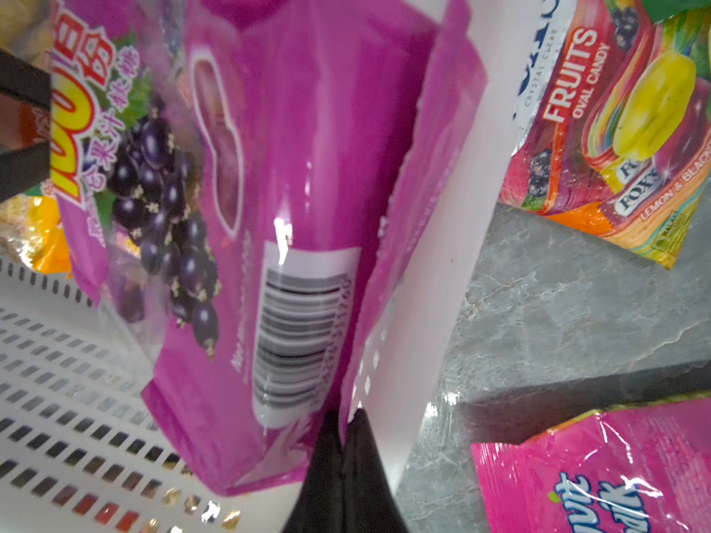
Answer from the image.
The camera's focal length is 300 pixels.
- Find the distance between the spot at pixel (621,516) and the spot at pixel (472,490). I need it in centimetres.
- 8.1 centimetres
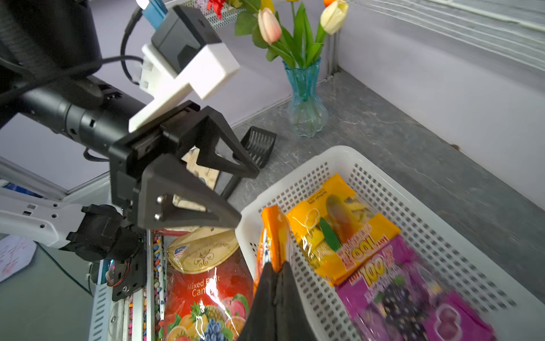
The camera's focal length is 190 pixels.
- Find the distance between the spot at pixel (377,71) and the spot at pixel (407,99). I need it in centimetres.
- 11.9 centimetres
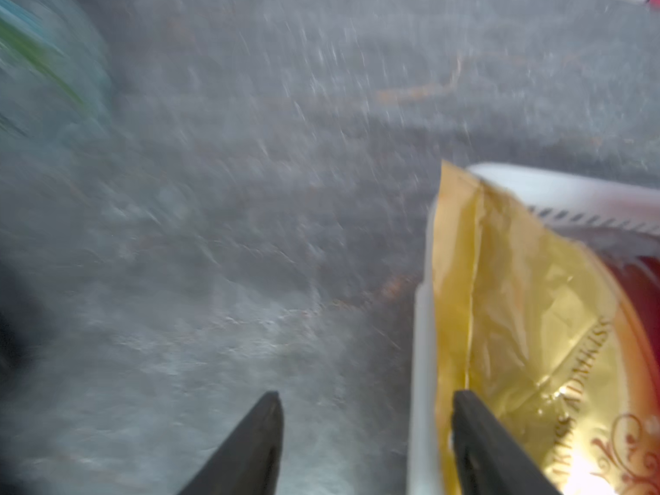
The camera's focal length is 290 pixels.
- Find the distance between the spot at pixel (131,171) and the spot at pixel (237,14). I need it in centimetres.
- 17.1 centimetres
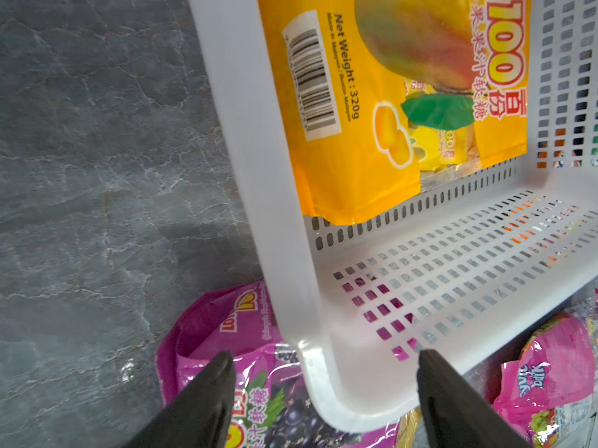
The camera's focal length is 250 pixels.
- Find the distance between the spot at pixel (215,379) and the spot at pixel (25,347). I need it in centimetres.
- 14.5 centimetres
